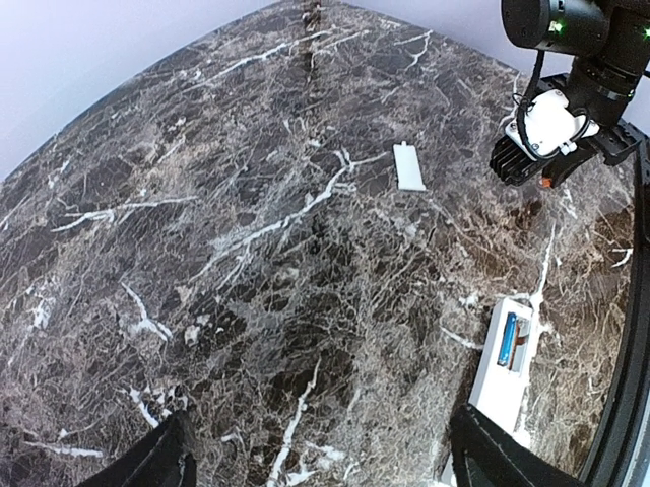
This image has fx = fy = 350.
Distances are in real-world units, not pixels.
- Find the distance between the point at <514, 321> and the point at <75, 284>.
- 37.6 cm
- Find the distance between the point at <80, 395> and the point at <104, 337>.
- 5.3 cm
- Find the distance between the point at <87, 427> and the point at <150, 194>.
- 22.4 cm
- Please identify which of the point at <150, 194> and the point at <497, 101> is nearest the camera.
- the point at <150, 194>
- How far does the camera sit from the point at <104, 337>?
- 24.3 cm
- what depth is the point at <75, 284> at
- 26.5 cm
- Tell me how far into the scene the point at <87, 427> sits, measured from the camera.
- 20.4 cm
